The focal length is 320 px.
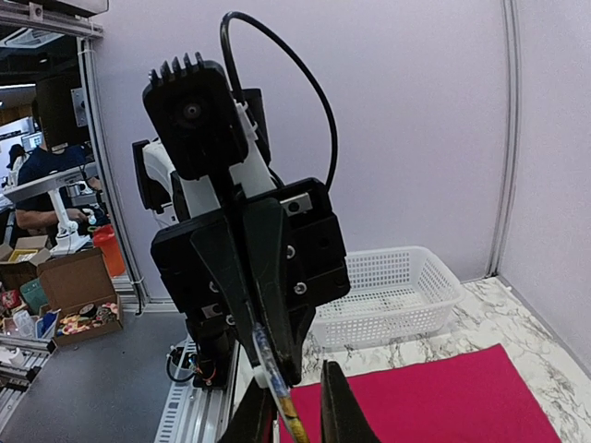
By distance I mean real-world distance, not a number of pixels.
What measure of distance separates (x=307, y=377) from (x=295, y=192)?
19.35 inches

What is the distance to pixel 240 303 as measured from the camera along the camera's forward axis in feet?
0.374

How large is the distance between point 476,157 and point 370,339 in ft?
1.721

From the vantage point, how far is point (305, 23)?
0.589m

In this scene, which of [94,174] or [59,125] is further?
[94,174]

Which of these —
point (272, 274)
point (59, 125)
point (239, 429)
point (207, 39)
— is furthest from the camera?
point (59, 125)

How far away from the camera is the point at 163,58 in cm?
60.3

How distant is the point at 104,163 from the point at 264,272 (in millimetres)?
713

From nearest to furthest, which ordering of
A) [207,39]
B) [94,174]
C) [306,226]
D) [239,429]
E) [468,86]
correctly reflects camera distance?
[239,429] → [306,226] → [207,39] → [468,86] → [94,174]

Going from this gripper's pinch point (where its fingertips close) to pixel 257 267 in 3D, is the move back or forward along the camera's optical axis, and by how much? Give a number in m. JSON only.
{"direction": "forward", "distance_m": 0.033}

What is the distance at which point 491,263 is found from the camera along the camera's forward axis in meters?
0.824

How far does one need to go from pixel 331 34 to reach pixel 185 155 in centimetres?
60.5

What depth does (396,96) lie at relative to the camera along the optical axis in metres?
0.654

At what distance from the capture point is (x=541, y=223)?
60.8cm

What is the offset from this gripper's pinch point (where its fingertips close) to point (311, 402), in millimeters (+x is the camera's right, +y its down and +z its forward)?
(40, 269, 401)

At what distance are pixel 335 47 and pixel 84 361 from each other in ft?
2.995

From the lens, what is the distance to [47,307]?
1876 mm

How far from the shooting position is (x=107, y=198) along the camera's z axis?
2.295ft

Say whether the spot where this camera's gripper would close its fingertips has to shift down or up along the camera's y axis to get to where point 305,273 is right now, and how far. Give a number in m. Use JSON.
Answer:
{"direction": "up", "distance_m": 0.022}

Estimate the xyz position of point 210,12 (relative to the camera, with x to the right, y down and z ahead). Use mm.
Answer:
(-167, -443, 569)

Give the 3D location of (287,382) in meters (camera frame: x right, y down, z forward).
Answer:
(0.000, 0.054, 0.096)

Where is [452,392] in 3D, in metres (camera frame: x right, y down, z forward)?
(0.295, 0.312, 0.462)

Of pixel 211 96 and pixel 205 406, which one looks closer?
pixel 211 96

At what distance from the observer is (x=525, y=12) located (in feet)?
1.650

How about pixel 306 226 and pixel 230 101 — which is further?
pixel 306 226

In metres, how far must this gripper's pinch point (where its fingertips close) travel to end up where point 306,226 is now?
0.094

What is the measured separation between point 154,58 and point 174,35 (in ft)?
0.220
